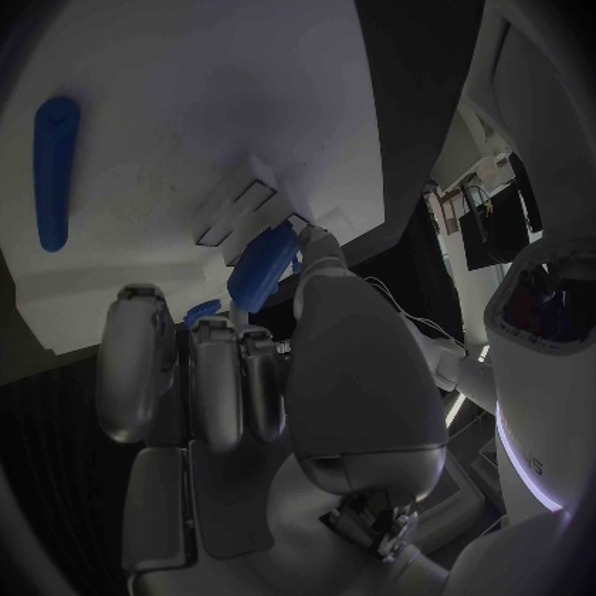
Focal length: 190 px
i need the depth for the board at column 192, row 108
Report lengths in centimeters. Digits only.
5.1
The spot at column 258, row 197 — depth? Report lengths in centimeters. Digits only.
10.0
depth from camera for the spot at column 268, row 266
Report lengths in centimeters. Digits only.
12.7
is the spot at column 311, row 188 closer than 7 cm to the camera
No
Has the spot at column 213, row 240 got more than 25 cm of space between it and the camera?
No
